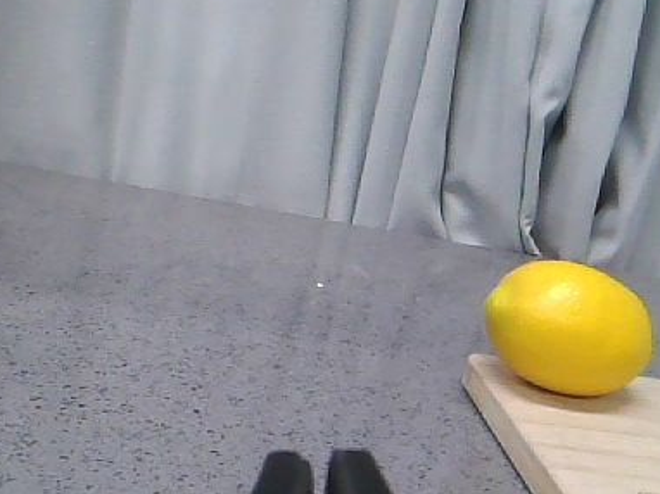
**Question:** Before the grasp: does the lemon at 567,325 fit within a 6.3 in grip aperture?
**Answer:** Yes.

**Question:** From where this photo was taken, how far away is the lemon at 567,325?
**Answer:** Maybe 393 mm.

